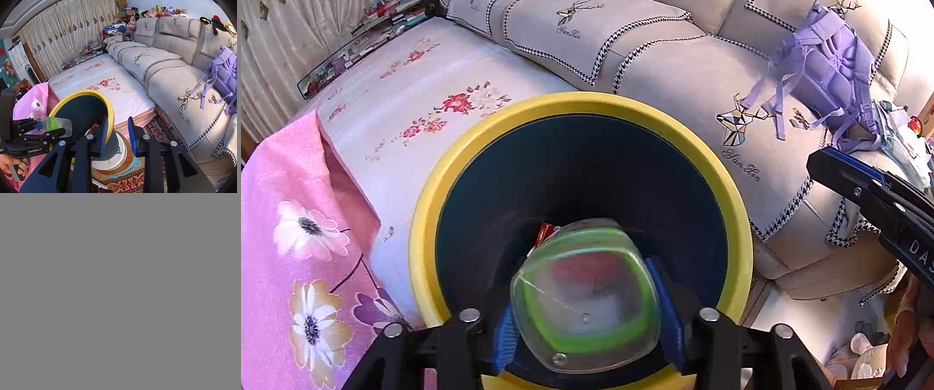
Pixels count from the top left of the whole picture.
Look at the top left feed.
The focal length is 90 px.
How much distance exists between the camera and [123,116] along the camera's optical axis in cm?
76.1

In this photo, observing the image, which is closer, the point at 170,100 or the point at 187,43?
the point at 170,100

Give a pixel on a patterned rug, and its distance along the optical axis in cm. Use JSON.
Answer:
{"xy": [155, 130], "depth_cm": 79.9}

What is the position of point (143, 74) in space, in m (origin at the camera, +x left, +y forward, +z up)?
(-0.235, 0.802, 0.208)

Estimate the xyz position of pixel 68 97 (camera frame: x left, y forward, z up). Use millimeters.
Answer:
(179, 296, -1)

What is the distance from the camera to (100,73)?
1.422 meters

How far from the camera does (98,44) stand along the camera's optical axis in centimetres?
230.7

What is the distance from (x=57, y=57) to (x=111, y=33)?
1721 millimetres

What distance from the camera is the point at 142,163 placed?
61.0 centimetres

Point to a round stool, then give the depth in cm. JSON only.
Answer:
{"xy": [123, 160], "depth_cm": 36.7}

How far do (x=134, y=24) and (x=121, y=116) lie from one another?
6.418 feet

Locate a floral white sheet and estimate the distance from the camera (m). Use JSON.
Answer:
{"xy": [103, 83], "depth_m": 1.197}

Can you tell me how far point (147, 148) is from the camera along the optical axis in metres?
0.068

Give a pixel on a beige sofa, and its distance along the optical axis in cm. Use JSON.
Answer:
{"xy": [170, 66], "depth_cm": 69.0}

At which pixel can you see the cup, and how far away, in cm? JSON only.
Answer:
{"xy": [57, 124], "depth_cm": 16.8}

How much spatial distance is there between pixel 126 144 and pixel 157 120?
568mm

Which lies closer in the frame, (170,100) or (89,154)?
(89,154)

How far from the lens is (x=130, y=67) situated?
1.043m

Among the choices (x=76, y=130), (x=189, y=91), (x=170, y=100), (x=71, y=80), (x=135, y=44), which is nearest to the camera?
(x=76, y=130)

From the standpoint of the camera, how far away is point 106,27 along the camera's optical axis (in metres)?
1.640

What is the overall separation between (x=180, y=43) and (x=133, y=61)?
2.133ft

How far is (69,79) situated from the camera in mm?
1590

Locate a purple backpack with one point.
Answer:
[225,74]
